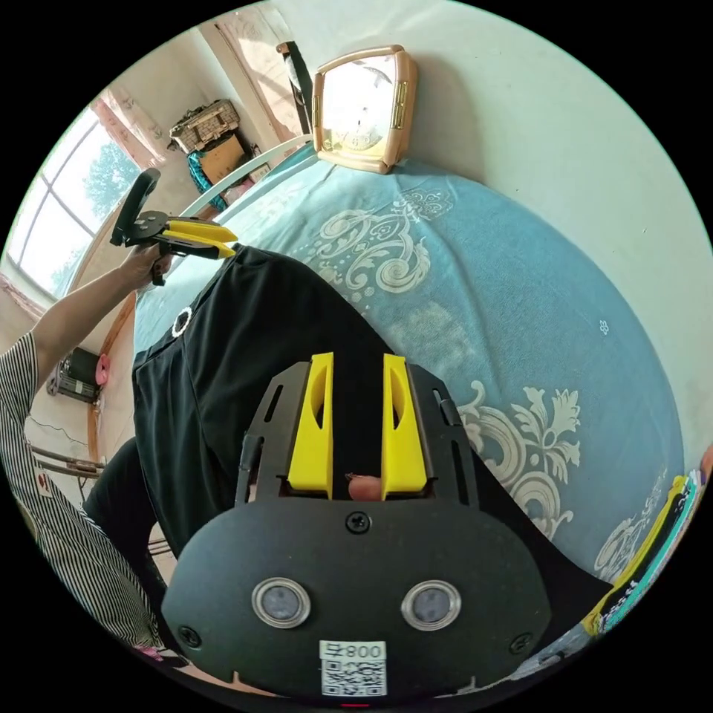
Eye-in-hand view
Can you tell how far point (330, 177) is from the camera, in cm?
About 47.1 centimetres
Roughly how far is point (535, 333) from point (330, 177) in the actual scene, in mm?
About 653 millimetres
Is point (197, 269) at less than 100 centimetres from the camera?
Yes
